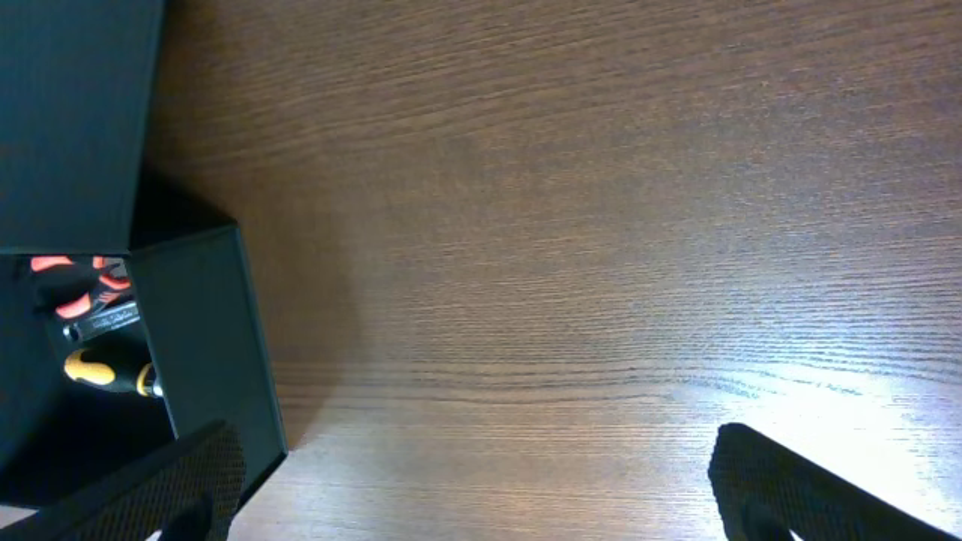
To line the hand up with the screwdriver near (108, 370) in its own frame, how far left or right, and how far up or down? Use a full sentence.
It's 0.265 meters left and 0.139 meters down in the gripper's frame.
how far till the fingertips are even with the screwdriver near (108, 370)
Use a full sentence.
Ignoring sideways offset, the screwdriver near (108, 370) is ahead of the fingertips along the tool axis by 0.211 meters.
